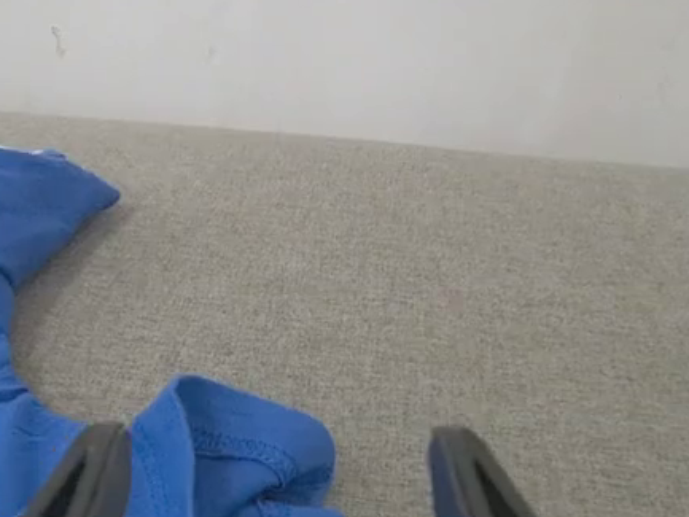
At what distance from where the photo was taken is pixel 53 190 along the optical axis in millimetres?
282

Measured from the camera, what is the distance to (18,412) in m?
0.205

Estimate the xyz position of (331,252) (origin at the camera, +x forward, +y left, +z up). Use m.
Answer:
(0.310, 0.005, 0.002)

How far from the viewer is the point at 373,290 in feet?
0.948

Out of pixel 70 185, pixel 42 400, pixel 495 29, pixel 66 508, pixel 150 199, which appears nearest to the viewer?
pixel 66 508

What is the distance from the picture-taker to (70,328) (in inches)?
9.96

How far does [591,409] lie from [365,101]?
13.81 inches

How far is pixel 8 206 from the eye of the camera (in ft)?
0.851

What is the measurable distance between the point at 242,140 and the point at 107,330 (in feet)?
0.599

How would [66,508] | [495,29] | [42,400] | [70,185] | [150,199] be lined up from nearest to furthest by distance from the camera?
[66,508]
[42,400]
[70,185]
[150,199]
[495,29]

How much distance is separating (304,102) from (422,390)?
352mm

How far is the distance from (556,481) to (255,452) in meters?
0.089

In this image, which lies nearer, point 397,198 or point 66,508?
point 66,508

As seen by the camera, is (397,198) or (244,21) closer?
(397,198)

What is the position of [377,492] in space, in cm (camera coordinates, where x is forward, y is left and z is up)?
(20.9, -0.9, -6.4)

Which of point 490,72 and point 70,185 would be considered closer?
point 70,185

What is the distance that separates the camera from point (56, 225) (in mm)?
278

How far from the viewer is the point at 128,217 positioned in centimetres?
32.2

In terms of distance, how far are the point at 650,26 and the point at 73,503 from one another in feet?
1.645

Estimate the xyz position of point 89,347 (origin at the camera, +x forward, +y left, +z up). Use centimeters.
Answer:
(24.7, 8.2, -2.9)

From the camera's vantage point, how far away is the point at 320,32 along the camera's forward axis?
0.530m

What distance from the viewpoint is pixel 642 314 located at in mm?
294

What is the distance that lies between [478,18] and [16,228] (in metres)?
0.348
